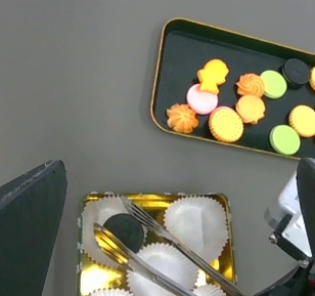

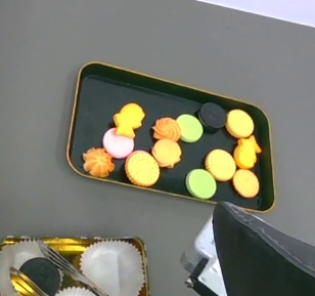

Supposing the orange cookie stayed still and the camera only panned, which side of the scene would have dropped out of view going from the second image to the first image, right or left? right
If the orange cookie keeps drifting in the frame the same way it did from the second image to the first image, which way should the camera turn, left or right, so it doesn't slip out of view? right
